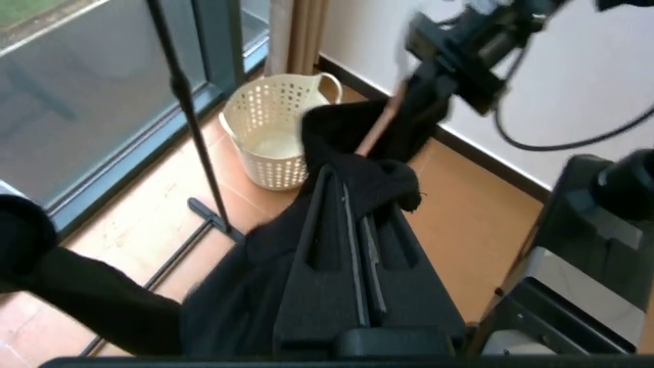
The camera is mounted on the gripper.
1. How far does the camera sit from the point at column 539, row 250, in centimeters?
45.0 centimeters
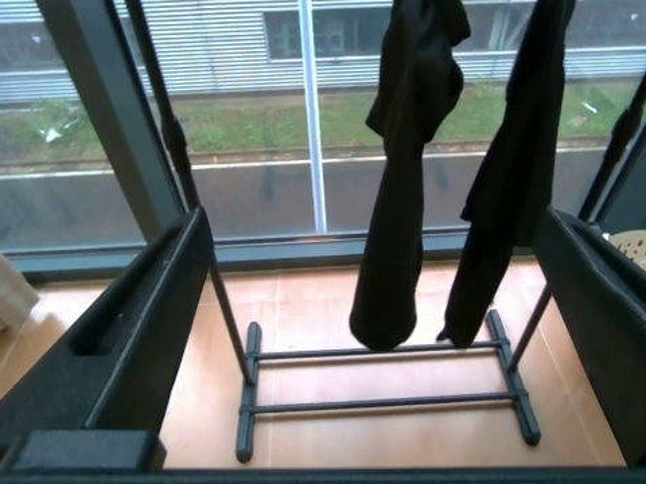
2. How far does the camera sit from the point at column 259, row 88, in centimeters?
126.6 centimeters
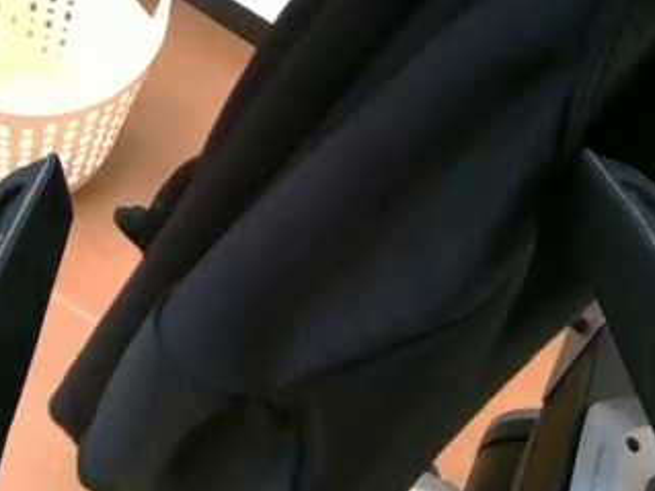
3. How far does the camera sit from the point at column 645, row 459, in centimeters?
34.9 centimeters
